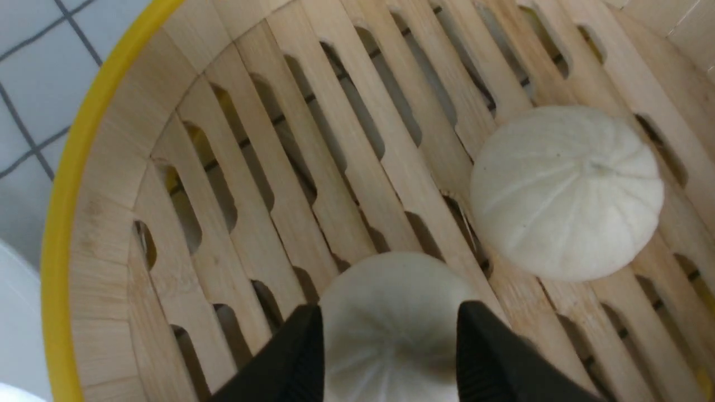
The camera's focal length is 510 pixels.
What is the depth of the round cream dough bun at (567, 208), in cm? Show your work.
Physical size ≈ 5.0 cm
Edges: (567, 106), (567, 281)
Size in the image = 281 - 106 = 175 px
Depth = focal length · physical size / size in the image = 510 · 5.0 / 175 = 14.6 cm
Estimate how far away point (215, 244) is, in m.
0.171
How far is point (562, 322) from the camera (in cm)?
16.3
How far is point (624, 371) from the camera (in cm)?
15.7
